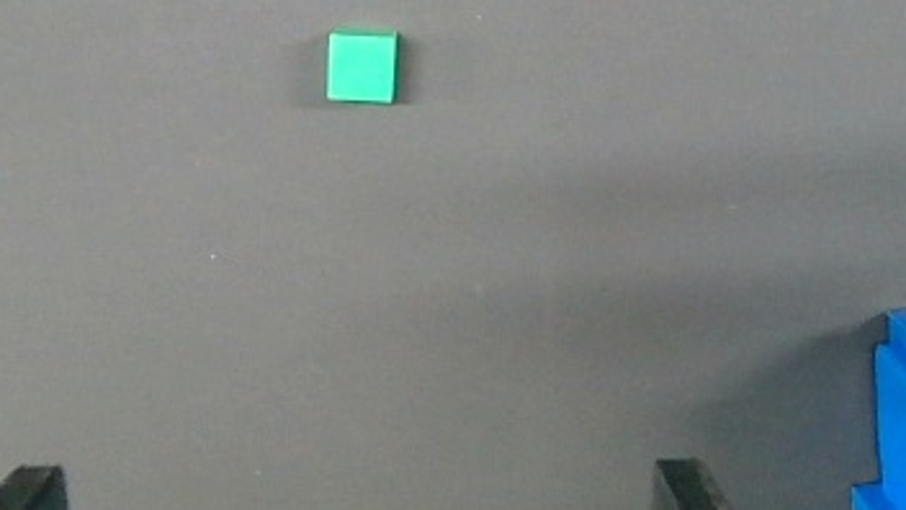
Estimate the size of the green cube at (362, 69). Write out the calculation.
Real size ≈ 3.9 cm
Endpoints: (362, 32), (362, 104)
Size in pixels = 104 - 32 = 72 px
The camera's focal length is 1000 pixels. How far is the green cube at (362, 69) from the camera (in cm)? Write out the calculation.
Distance from the camera = focal length × real size / size in pixels = 1000 × 3.9 / 72 = 54.2 cm
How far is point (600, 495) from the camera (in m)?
0.629
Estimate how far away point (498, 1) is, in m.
0.562
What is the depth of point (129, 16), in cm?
56.7
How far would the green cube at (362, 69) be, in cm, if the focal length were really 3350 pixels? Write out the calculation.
Distance from the camera = focal length × real size / size in pixels = 3350 × 3.9 / 72 = 181.5 cm
